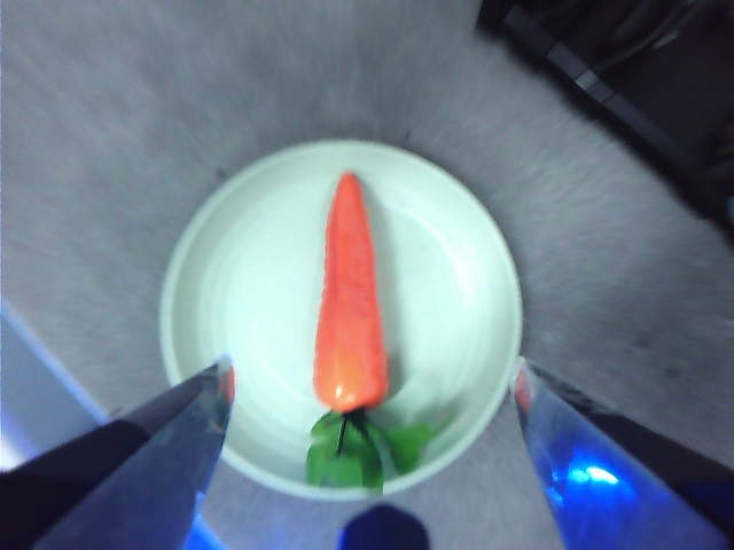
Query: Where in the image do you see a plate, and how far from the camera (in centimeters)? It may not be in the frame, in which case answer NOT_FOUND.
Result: 254,276, 31.5 cm
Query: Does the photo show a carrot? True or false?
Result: True
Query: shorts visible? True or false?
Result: False
